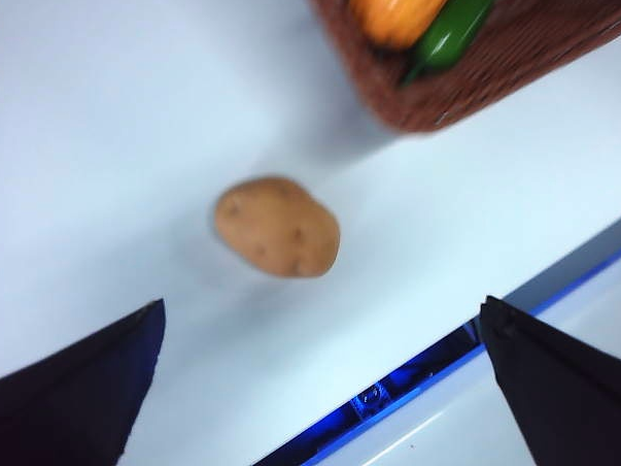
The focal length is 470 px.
- gripper-frame in-plane fingertip move to the green cucumber: 3.2 inches to the right, 2.8 inches up
- gripper advance to level with the green cucumber: 9.2 inches
